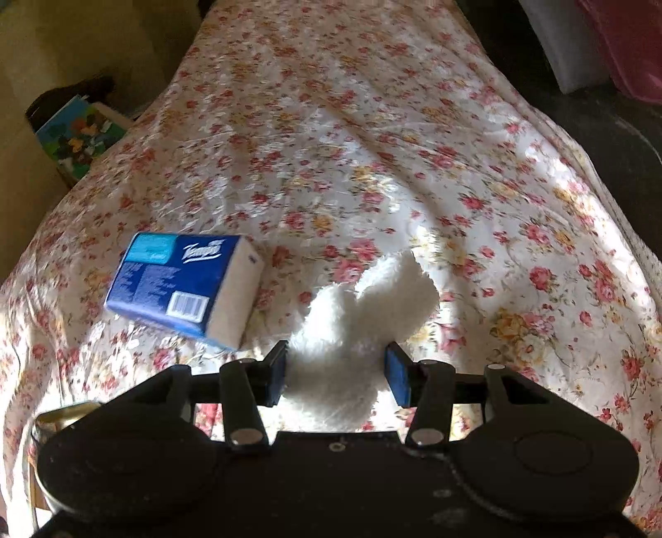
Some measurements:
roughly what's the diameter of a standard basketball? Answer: About 24 cm
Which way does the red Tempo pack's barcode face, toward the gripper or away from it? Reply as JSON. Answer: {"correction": "the Tempo pack is blue, not red", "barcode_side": "toward the gripper"}
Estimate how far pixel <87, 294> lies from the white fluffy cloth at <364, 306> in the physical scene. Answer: 41.1 cm.
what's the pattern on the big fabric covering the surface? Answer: It has a floral print of small red, pink and yellow flowers on a pale background.
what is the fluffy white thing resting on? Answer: It's on a surface covered with flowery fabric.
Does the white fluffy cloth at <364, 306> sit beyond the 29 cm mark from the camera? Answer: No.
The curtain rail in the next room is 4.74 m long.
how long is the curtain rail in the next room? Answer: The curtain rail is 4.74 m long.
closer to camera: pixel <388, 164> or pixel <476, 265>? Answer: Pixel <476, 265>.
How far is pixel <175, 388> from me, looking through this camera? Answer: 7.1 cm.
